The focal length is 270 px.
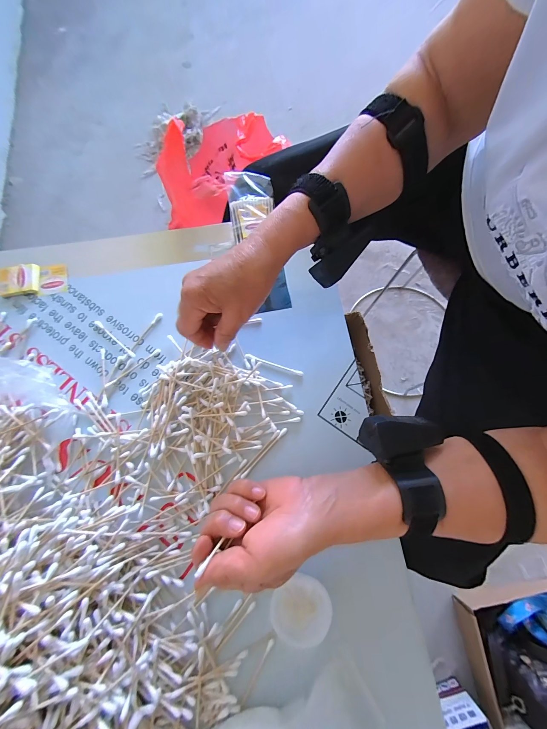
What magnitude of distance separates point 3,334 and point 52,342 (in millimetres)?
62

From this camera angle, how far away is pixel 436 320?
2.747 feet

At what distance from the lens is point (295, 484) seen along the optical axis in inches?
9.45

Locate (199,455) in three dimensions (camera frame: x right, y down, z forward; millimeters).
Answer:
(-80, 98, 296)

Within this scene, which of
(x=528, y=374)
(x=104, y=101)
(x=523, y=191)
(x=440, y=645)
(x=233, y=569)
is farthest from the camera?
(x=104, y=101)

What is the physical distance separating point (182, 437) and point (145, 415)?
5.2cm

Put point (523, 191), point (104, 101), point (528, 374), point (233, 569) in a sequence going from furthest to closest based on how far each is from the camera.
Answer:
1. point (104, 101)
2. point (528, 374)
3. point (233, 569)
4. point (523, 191)

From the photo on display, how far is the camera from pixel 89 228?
3.326 ft

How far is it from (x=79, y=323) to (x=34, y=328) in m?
0.055

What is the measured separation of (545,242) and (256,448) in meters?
0.293

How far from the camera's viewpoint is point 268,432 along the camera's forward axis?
12.41 inches

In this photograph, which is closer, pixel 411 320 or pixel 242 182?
pixel 242 182

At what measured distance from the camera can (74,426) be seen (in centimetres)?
31.5

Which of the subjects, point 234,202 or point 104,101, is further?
point 104,101

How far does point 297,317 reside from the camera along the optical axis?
36.2cm

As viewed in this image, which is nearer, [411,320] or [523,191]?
[523,191]

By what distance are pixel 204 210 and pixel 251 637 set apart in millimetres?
736

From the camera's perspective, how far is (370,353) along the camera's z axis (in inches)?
26.02

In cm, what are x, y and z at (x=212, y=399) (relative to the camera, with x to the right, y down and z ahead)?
(-7.0, 4.0, 31.6)

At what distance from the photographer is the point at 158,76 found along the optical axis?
1141 millimetres

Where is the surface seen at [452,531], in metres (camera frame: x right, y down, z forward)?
(0.146, 0.136, 0.225)

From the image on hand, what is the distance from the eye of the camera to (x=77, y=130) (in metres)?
1.045

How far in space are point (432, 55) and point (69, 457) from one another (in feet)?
1.609
